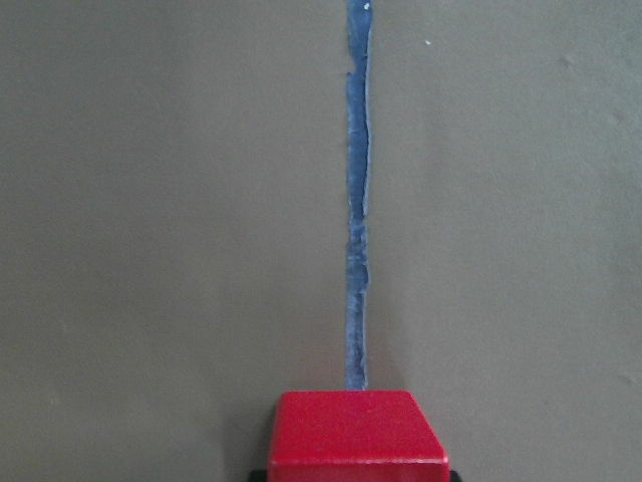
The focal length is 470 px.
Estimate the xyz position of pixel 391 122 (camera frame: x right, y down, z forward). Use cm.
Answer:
(2.7, -4.7, 17.9)

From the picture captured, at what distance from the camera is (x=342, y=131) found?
0.584 feet

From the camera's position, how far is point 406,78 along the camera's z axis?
0.179 m

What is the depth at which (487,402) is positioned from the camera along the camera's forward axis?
184 mm

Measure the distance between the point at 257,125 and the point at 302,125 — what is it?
17 millimetres

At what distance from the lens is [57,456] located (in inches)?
6.92

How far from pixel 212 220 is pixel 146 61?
0.210ft

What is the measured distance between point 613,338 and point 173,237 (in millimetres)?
177

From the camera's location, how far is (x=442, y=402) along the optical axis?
7.21 inches

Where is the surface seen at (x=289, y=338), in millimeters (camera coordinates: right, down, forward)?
(-12, 37, 180)

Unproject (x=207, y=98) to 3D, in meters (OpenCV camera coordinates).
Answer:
(-0.043, -0.054, 0.176)

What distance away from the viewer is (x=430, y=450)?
13.2cm

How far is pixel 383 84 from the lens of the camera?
0.178m

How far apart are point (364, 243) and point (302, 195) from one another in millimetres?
30

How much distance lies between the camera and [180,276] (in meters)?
0.177

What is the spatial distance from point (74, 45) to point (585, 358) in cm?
23.1

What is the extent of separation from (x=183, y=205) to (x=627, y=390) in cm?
19.0

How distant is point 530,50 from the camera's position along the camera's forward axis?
18.0cm
